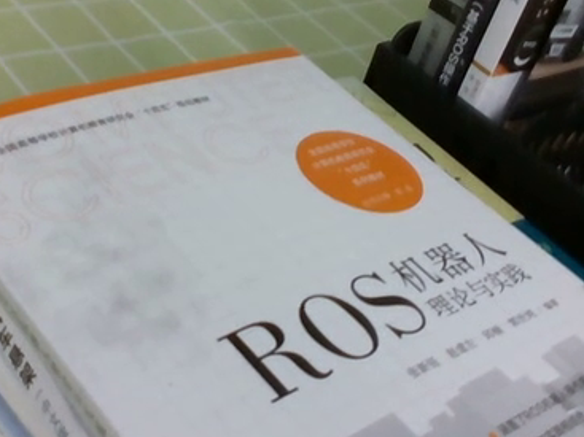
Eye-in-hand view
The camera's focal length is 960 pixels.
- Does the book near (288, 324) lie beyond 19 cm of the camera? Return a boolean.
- True
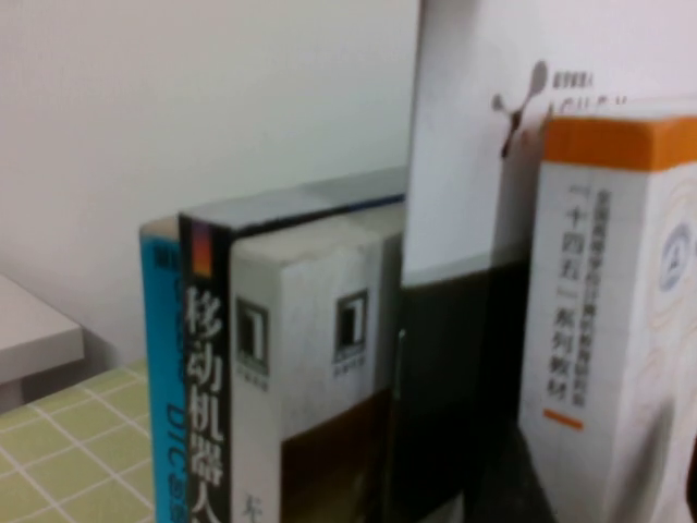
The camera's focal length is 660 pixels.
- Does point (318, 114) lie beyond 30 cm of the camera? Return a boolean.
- True
